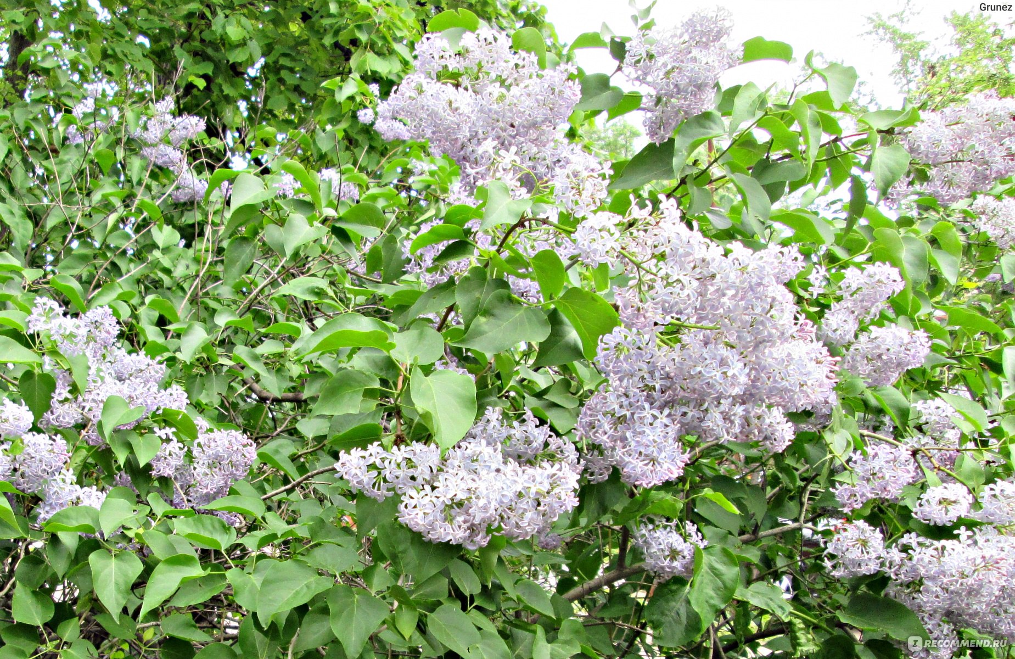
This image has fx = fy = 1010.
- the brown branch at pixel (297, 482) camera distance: 937 millimetres
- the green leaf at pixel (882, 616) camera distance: 944 millimetres
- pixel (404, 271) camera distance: 1033 millimetres
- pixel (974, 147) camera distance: 1100 millimetres
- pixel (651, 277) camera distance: 775 millimetres
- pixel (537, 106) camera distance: 907 millimetres
